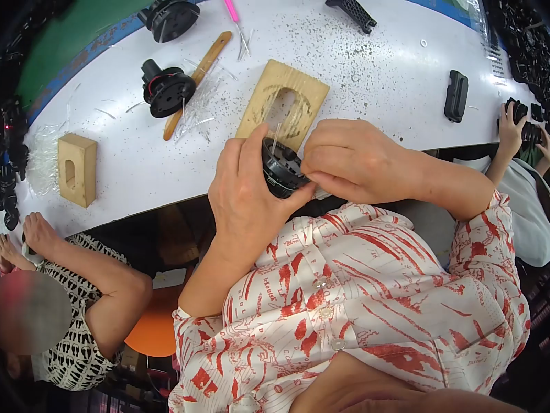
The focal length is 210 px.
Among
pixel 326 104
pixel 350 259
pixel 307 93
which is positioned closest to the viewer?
pixel 350 259

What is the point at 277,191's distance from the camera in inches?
8.50

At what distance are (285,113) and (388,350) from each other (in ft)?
0.994

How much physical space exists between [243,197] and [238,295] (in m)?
0.106

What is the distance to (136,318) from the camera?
29.6cm

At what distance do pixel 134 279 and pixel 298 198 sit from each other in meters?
0.328

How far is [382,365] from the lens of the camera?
0.112 metres

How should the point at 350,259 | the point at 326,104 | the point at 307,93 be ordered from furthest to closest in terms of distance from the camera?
1. the point at 326,104
2. the point at 307,93
3. the point at 350,259

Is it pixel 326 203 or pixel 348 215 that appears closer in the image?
pixel 348 215

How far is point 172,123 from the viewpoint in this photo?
26.5 centimetres

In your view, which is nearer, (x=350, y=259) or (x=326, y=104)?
(x=350, y=259)

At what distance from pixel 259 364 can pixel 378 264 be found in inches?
5.54

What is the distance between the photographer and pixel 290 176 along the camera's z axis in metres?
0.201

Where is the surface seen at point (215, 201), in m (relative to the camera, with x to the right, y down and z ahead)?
(-0.062, -0.006, 0.216)

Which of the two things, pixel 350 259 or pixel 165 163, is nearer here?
pixel 350 259

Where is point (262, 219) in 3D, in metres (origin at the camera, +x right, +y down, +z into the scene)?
(-0.013, 0.013, 0.206)

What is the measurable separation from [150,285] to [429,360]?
442 millimetres

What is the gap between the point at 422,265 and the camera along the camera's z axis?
0.550 ft

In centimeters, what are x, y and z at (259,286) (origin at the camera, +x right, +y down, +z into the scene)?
(-1.6, 8.1, 20.3)

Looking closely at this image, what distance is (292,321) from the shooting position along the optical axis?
0.563ft

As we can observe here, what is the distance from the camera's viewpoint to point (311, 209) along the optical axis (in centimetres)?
28.6

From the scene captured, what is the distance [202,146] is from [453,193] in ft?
1.151

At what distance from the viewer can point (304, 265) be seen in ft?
0.664
